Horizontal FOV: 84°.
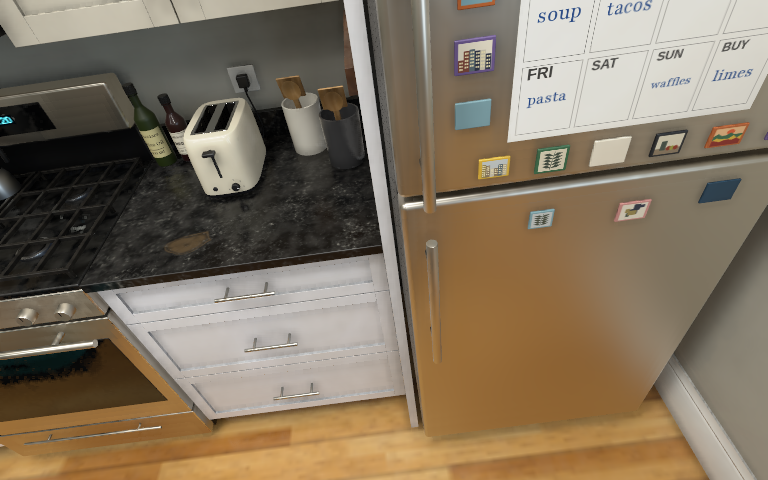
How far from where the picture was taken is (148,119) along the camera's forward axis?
4.344ft

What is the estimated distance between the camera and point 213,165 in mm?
1181

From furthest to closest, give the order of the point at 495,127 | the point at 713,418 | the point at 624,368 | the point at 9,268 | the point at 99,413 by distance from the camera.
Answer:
1. the point at 99,413
2. the point at 713,418
3. the point at 624,368
4. the point at 9,268
5. the point at 495,127

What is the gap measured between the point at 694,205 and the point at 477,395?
78.2 centimetres

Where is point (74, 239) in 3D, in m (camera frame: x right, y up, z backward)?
(-0.836, 0.001, -1.155)

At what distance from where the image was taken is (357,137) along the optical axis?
1.252 m

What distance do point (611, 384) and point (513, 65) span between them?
1.114 metres

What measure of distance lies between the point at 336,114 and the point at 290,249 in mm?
396

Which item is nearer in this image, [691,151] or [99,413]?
[691,151]

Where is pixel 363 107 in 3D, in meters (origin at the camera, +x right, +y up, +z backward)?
(-0.036, 0.230, -0.743)

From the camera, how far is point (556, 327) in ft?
3.571

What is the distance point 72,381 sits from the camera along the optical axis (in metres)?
1.328

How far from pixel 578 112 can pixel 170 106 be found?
118.9 cm

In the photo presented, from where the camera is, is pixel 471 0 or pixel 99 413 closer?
pixel 471 0

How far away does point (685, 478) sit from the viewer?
4.593ft

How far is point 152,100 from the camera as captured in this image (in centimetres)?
140.9

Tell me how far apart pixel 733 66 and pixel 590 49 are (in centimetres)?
23.7

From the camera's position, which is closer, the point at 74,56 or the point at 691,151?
the point at 691,151

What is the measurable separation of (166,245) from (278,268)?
0.309 meters

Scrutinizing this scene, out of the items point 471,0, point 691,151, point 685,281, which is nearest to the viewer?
point 471,0

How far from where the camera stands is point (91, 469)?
1.640 m

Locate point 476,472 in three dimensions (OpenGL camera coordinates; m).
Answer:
(0.321, -0.806, -1.483)

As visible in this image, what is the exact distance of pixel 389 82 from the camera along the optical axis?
2.068ft
